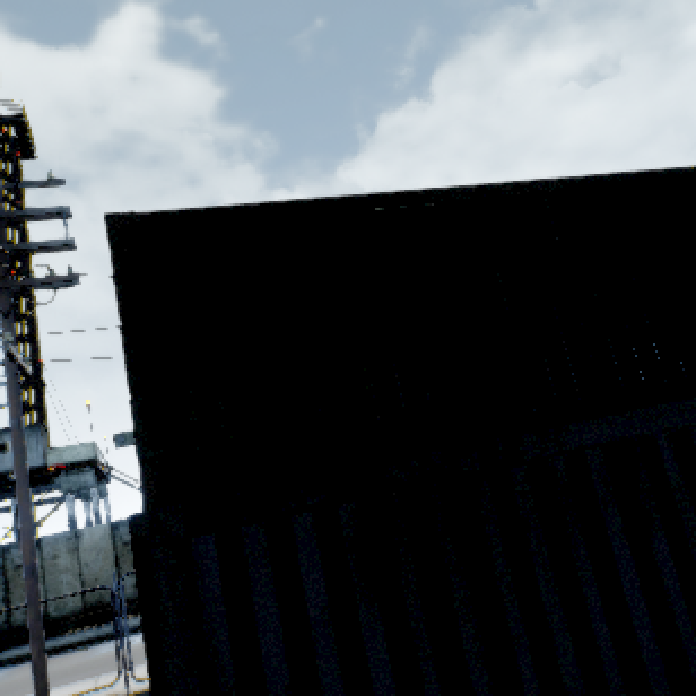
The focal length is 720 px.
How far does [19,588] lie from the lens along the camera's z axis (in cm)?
2632

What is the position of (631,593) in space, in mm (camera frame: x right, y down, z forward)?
(1882, 1587, 4852)

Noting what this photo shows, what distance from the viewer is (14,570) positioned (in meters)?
26.4

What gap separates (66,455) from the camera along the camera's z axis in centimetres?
3216

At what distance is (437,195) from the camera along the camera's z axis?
8272 mm

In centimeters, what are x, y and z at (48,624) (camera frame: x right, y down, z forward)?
(-1044, 956, 2628)

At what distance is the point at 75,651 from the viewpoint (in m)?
22.9

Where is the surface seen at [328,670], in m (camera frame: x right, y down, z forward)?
(-0.10, 1.82, 4.28)

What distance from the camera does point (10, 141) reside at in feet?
126

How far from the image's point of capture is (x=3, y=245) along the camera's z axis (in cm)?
1247

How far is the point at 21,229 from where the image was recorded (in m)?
37.7

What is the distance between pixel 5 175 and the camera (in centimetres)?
3805
